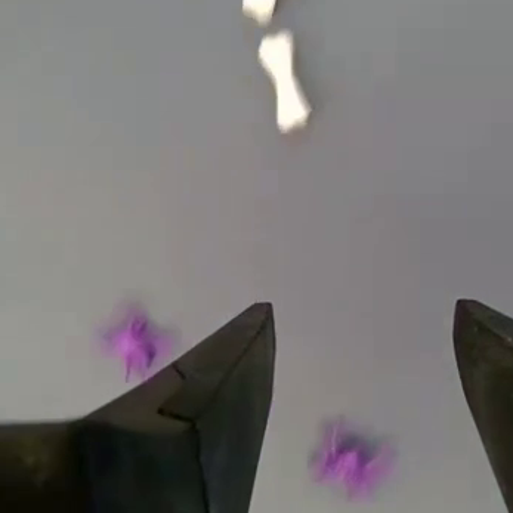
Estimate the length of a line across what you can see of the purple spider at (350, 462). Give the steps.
True span ≈ 2.4 cm
Edge pixels: (321, 447), (381, 478)
Span in the image = √((381 − 321)² + (478 − 447)²) = 68 px
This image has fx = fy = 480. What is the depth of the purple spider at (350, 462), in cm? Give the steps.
Distance = focal length × true span ÷ span in the image = 480 × 2.4 ÷ 68 = 16.9 cm
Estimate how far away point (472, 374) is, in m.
0.10
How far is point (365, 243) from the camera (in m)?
0.15
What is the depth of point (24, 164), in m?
0.17
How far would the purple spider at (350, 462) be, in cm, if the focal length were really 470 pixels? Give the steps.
Distance = focal length × true span ÷ span in the image = 470 × 2.4 ÷ 68 = 16.6 cm
